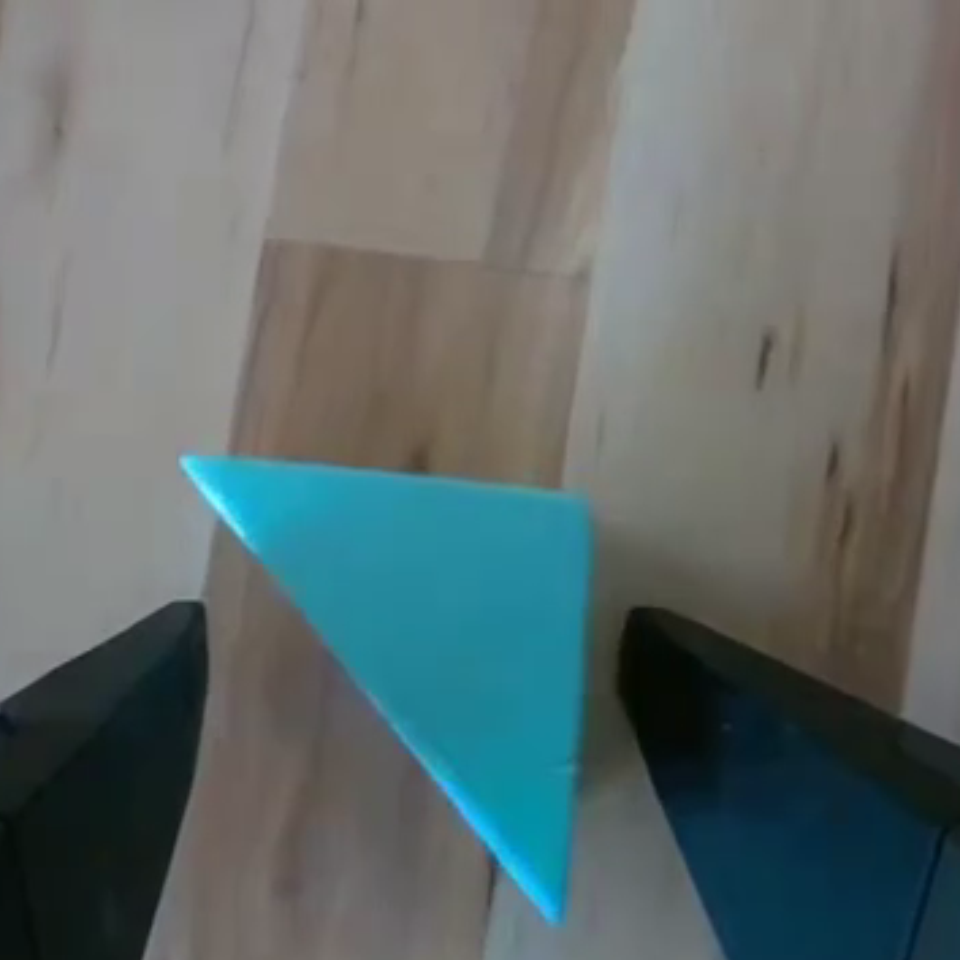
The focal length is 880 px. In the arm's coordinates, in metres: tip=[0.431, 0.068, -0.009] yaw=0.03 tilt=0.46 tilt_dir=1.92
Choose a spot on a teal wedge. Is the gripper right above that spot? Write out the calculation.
Teal wedge: pixel (432, 652)
Going straight down, the gripper lands at: (437, 649)
Gap right in the image ≈ 0.002 m
Gap up in the image ≈ 0.003 m
Image right, in the arm's axes = (cos(yaw), sin(yaw)) = (cos(0.03), sin(0.03)) = (1.000, 0.030)
Image up, in the arm's axes = (-sin(yaw), cos(yaw)) = (-0.030, 1.000)
Move = gap right × image right + gap up × image up = 0.002 × (1.000, 0.030) + 0.003 × (-0.030, 1.000) = (0.002, 0.003) m
Target = tip + move = (0.431, 0.068) + (0.002, 0.003) = (0.433, 0.071) m
Length of the move = √(0.002² + 0.003²) = 0.004 m
Lined up (within 0.02 m)? 0.004 < 0.02, so yes
